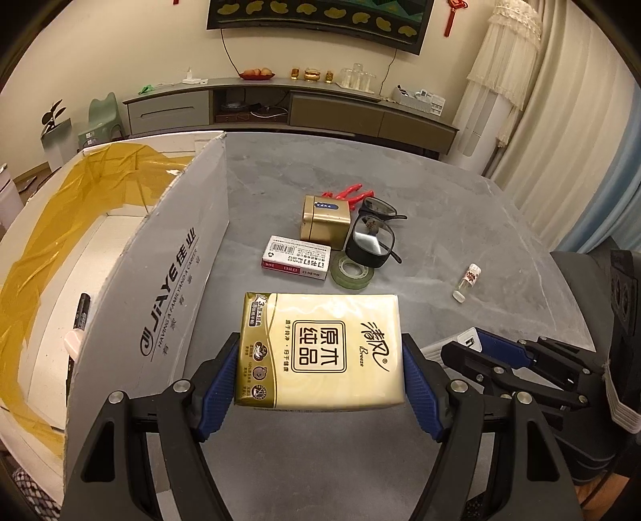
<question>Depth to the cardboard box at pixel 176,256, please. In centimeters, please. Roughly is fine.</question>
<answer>15 cm.</answer>
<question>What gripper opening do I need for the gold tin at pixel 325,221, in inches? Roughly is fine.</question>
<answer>2 in.</answer>
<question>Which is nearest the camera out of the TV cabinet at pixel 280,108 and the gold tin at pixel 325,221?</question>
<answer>The gold tin.</answer>
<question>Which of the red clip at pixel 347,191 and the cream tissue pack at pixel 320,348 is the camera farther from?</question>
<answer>The red clip.</answer>
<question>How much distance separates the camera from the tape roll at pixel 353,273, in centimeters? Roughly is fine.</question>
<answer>26 cm.</answer>
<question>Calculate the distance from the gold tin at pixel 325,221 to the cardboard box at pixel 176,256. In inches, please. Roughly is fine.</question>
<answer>6 in.</answer>
